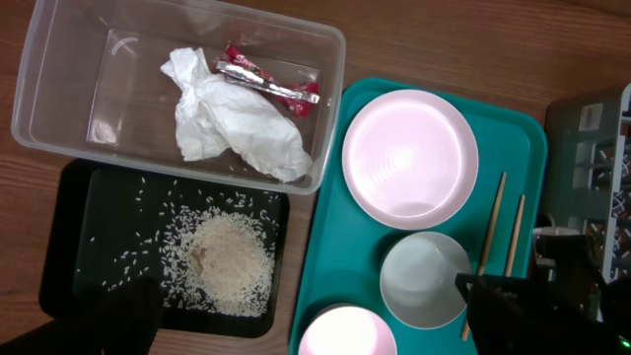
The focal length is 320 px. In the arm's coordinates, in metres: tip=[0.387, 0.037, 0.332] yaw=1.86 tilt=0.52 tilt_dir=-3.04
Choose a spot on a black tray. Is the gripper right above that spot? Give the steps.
Black tray: at (100, 215)
Going straight down, the gripper lands at: (289, 216)
Error right in the picture ≈ -0.241 m
Error up in the picture ≈ -0.001 m
Picture right, in the arm's axes = (cos(yaw), sin(yaw)) = (cos(1.86), sin(1.86)) = (-0.285, 0.958)
Picture up, in the arm's axes = (-sin(yaw), cos(yaw)) = (-0.958, -0.285)
Move = error right × picture right + error up × picture up = -0.241 × (-0.285, 0.958) + (-0.001) × (-0.958, -0.285) = (0.070, -0.231) m
Goal = tip + move = (0.387, 0.037) + (0.070, -0.231) = (0.457, -0.194) m
Distance to move = √(0.070² + (-0.231)²) = 0.241 m
Lined up (within 0.02 m)? 0.241 ≥ 0.02, so no
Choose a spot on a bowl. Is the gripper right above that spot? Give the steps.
Bowl: at (426, 259)
Going straight down, the gripper lands at: (289, 216)
Error right in the picture ≈ 0.186 m
Error up in the picture ≈ -0.056 m
Picture right, in the arm's axes = (cos(yaw), sin(yaw)) = (cos(1.86), sin(1.86)) = (-0.285, 0.958)
Picture up, in the arm's axes = (-sin(yaw), cos(yaw)) = (-0.958, -0.285)
Move = error right × picture right + error up × picture up = 0.186 × (-0.285, 0.958) + (-0.056) × (-0.958, -0.285) = (0.001, 0.194) m
Goal = tip + move = (0.387, 0.037) + (0.001, 0.194) = (0.388, 0.231) m
Distance to move = √(0.001² + 0.194²) = 0.194 m
Lined up (within 0.02 m)? 0.194 ≥ 0.02, so no
